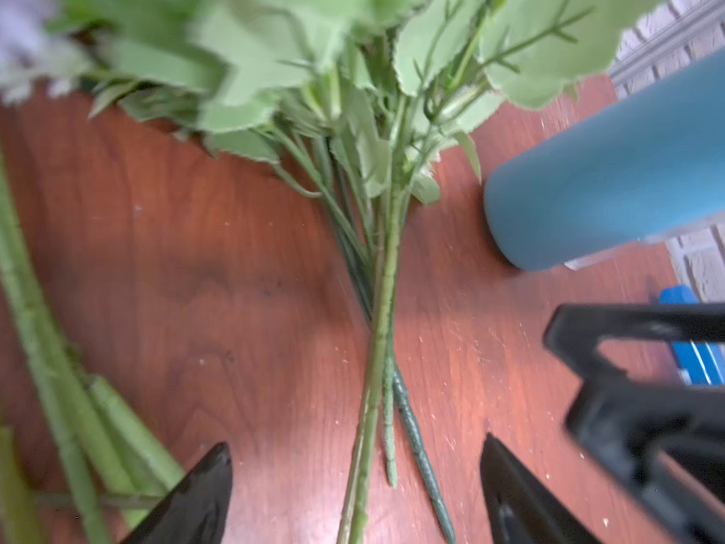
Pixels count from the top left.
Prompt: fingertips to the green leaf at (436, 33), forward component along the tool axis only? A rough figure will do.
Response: about 3 in

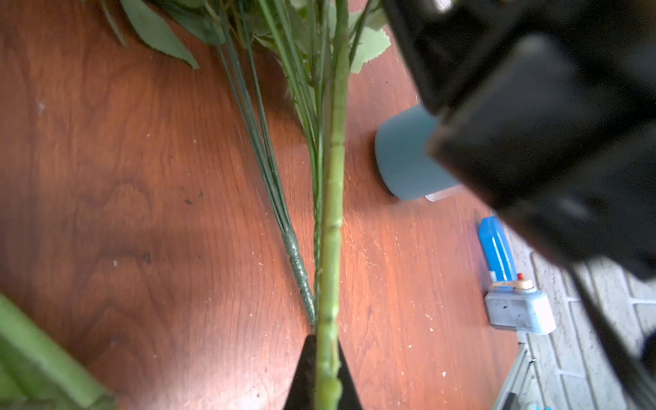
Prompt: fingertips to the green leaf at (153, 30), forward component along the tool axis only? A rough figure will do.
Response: about 4 in

